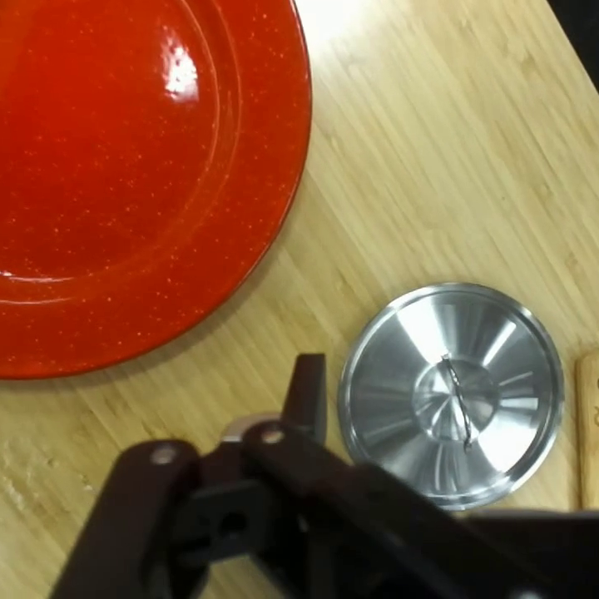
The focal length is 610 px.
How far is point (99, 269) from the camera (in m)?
0.30
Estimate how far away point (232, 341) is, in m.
0.31
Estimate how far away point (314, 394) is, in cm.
13.5
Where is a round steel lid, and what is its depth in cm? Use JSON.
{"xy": [451, 388], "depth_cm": 32.4}
